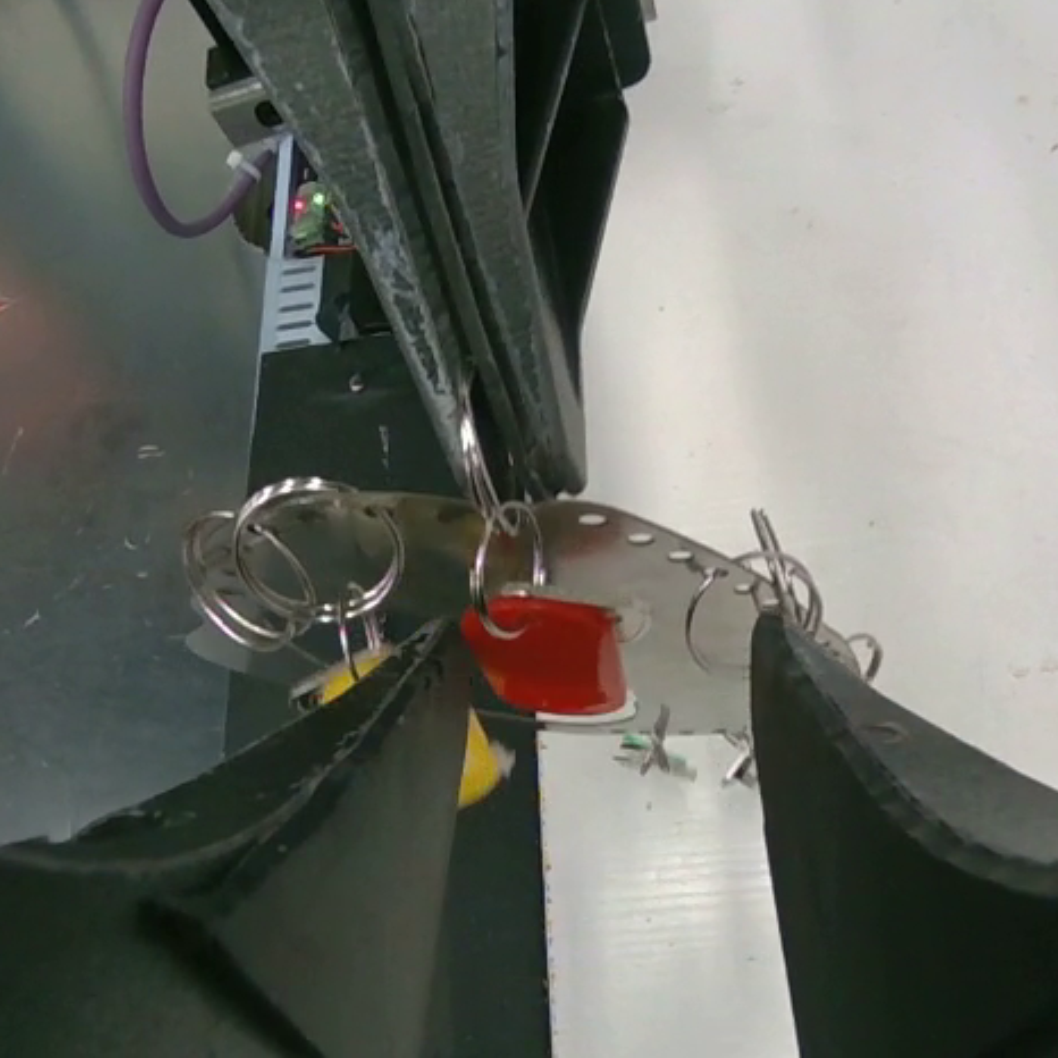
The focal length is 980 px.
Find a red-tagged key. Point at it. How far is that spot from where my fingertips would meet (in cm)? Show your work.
Where the fingertips would meet: pixel (608, 639), depth ~ 14.9 cm
Red-tagged key: pixel (552, 670), depth ~ 13.9 cm
Forward = object depth - fingertip depth = 13.9 - 14.9 = -1.0 cm
Right of the fingertips ~ -0.8 cm
Down from the fingertips ~ 0.3 cm
Straight-line distance = sqrt(forward**2 + right**2 + down**2) = sqrt((-1.0)**2 + (-0.8)**2 + 0.3**2) = 1.3 cm
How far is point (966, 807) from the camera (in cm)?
7.7
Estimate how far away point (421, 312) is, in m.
0.126
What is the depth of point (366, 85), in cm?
11.9
